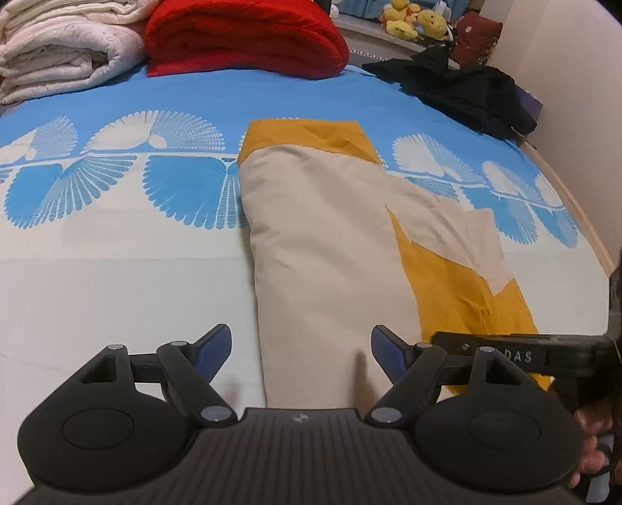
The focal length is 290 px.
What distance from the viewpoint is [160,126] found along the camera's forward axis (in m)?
0.440

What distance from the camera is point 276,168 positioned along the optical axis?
0.264m

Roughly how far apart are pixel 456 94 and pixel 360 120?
57.6 centimetres

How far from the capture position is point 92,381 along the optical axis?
67mm

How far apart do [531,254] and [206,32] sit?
898mm

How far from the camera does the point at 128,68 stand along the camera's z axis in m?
0.542

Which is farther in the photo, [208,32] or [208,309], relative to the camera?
[208,32]

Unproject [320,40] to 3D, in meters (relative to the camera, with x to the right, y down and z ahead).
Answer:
(0.043, -0.576, 0.602)

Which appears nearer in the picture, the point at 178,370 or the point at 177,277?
the point at 178,370

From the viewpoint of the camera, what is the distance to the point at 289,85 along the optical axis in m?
0.639

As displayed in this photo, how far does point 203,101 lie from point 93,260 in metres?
0.421

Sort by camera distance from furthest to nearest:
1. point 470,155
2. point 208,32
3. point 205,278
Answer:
point 470,155
point 208,32
point 205,278

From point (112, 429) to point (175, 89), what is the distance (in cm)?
70.3

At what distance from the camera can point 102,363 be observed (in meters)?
0.074

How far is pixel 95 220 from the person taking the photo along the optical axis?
0.297 metres

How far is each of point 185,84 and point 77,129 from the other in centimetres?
28.3

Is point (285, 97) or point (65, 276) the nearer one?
point (65, 276)

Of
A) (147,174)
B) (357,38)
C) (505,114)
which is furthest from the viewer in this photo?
(357,38)

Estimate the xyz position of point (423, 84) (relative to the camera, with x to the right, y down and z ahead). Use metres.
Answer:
(0.448, -0.651, 0.867)

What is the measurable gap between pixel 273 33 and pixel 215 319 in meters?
0.699

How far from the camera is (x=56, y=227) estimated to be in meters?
0.276

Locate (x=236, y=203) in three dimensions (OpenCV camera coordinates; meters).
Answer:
(-0.085, -0.070, 0.356)

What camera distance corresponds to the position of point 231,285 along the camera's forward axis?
286 millimetres
